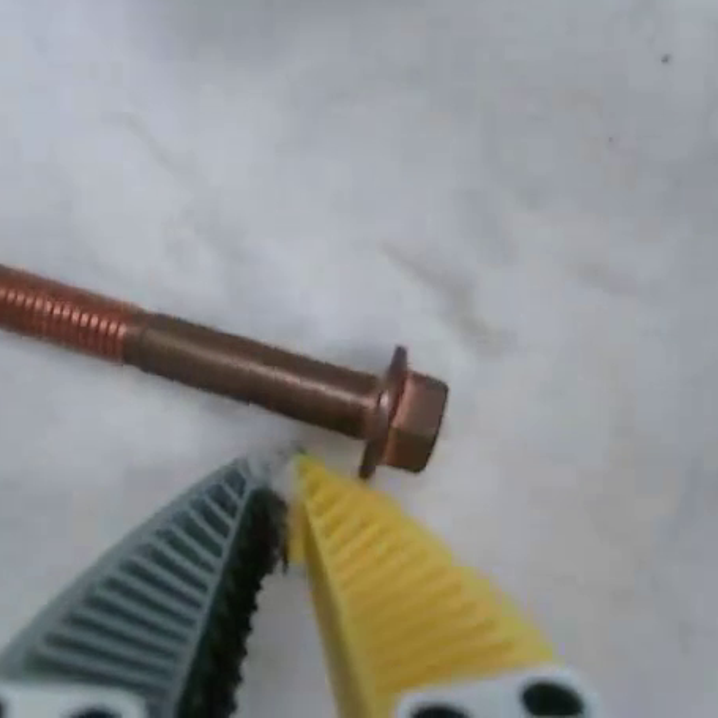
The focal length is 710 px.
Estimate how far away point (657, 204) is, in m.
0.109
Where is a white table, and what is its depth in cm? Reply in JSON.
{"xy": [609, 152], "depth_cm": 10.8}
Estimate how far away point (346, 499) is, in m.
0.111
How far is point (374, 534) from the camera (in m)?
0.105
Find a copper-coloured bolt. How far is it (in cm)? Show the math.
Pixel: (213, 366)
Opposite edges: (63, 282), (438, 433)
Size in the image = sqrt((438 - 63)**2 + (433 - 282)**2) = 404 px
Physical size ~ 6.5 cm
Distance = focal length * physical size / size in the image = 710 * 6.5 / 404 = 11.4 cm
